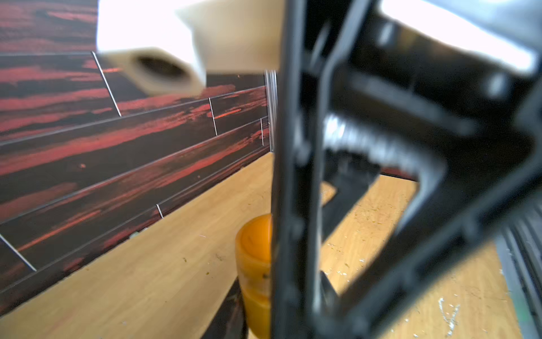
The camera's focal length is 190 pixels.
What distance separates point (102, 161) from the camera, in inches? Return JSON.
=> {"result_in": 15.4}
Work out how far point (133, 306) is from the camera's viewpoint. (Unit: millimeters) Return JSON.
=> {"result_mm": 322}
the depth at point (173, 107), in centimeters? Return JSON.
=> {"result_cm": 48.3}
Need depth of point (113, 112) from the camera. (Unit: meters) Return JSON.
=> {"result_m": 0.388}
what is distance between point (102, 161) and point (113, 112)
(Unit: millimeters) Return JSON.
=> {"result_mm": 99}
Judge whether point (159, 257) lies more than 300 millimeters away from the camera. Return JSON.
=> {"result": true}
